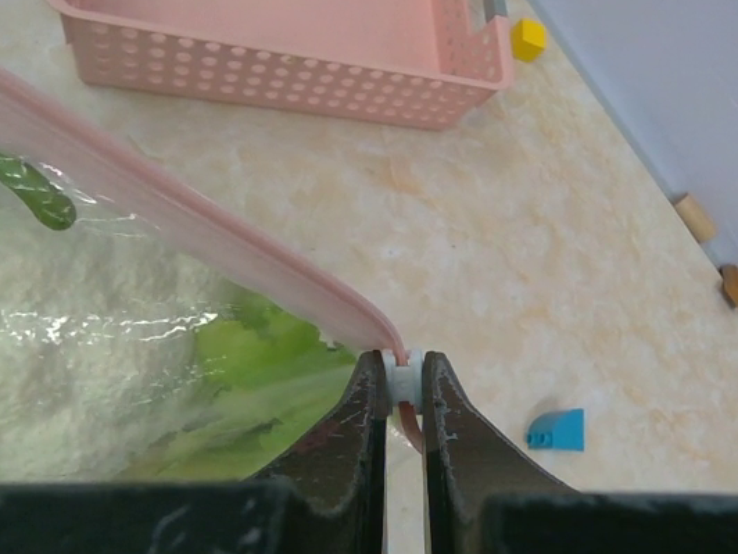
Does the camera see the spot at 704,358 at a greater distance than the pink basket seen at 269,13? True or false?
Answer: true
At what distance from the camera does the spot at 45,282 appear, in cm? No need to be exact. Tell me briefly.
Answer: 18 centimeters or so.
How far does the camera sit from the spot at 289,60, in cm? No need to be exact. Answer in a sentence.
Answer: The depth is 38 centimeters.
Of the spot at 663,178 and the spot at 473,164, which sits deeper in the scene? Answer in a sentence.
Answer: The spot at 663,178 lies farther out.
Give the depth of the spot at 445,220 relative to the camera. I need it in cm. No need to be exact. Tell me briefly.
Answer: 48 centimeters.
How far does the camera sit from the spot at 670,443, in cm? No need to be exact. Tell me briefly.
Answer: 50 centimeters or so.
